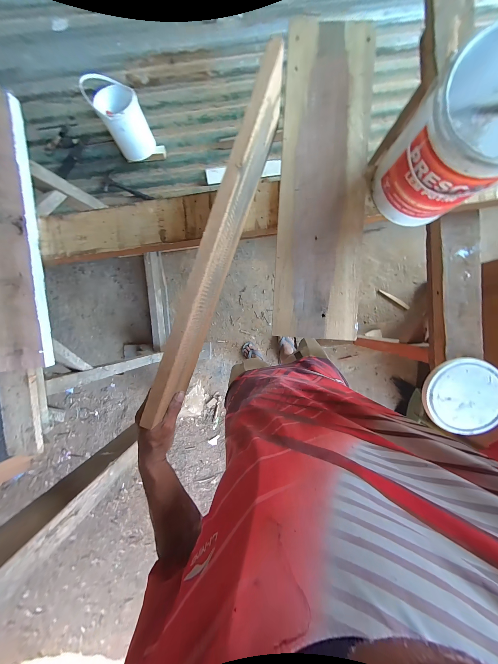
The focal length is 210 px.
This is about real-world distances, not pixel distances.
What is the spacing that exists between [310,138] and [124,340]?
4.872 feet

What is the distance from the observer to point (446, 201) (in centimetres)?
37.1

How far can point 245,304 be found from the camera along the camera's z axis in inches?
54.43

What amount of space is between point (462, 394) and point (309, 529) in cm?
55.9

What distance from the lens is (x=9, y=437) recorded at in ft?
2.000

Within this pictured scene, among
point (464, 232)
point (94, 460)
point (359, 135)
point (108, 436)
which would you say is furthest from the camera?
point (108, 436)

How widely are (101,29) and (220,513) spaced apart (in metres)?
1.876

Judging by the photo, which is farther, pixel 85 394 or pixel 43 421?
pixel 85 394

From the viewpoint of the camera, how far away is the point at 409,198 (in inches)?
15.51

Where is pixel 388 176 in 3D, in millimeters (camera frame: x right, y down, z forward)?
(267, -299, 406)

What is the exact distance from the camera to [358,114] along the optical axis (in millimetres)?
442

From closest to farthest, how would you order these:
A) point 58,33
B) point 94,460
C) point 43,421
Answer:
point 43,421, point 94,460, point 58,33

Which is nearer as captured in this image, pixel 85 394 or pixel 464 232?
pixel 464 232

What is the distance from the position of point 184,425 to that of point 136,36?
202.6 centimetres

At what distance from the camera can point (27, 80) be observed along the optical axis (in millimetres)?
1060

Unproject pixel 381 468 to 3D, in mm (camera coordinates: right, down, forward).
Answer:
(130, 134, 208)

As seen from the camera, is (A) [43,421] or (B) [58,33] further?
(B) [58,33]

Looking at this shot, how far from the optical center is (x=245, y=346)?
138.0 centimetres

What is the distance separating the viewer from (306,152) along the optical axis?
45.6cm

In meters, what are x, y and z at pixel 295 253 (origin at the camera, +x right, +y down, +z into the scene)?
(0.100, -0.170, 0.460)

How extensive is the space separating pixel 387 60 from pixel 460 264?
50.85 inches

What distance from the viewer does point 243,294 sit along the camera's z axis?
1.382 m

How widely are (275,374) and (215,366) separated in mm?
885
